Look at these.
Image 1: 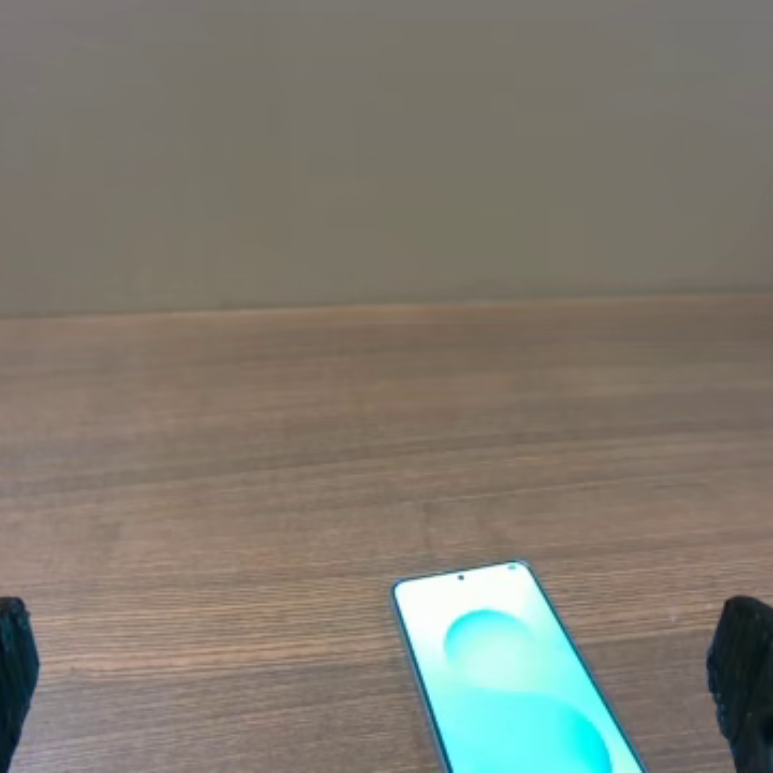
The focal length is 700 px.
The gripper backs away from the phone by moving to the left.
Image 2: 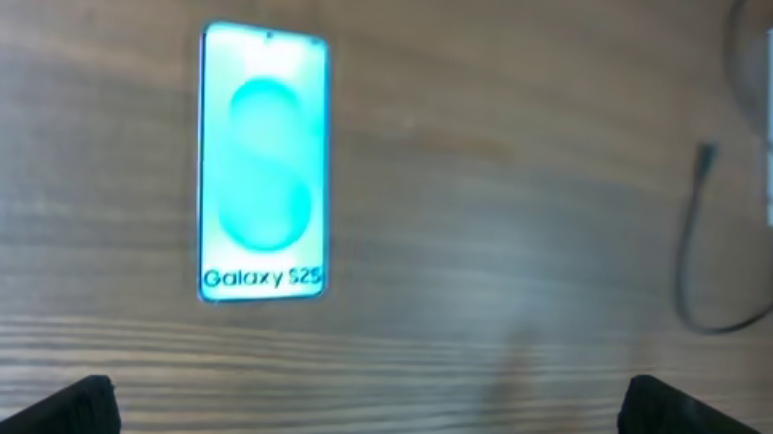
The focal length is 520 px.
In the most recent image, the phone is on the left.
